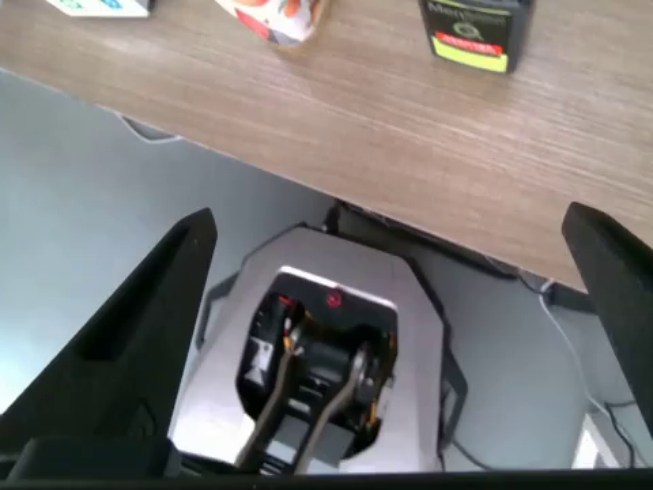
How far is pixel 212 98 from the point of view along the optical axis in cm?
38.2

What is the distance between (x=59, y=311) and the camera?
4.345 ft

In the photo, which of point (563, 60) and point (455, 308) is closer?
point (563, 60)

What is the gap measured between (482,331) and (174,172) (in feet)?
2.950

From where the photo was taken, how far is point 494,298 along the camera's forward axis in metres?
0.963

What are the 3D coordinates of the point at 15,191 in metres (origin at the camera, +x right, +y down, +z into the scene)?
(-0.941, -0.163, 1.393)

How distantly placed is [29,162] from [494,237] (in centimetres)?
150.4

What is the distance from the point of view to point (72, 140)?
1361 millimetres

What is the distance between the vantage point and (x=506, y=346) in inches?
37.48

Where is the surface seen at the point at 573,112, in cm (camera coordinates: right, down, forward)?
(17.4, -9.4, 30.2)

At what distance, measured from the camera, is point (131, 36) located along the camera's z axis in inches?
16.37

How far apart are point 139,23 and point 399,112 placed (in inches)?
10.20

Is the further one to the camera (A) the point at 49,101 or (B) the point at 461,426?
(A) the point at 49,101

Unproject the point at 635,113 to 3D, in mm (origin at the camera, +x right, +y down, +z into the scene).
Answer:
(212, -90, 290)

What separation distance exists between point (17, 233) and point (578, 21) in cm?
154.9

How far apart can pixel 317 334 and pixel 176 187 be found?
580 mm

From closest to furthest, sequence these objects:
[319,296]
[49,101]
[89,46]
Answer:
1. [89,46]
2. [319,296]
3. [49,101]

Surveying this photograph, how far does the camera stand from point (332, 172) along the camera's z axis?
35.6 cm

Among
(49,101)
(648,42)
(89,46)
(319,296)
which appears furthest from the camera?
(49,101)

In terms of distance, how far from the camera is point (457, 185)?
32.7 centimetres

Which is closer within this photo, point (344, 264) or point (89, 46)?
point (89, 46)

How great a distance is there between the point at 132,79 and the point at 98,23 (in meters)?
0.073

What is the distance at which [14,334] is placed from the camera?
53.76 inches
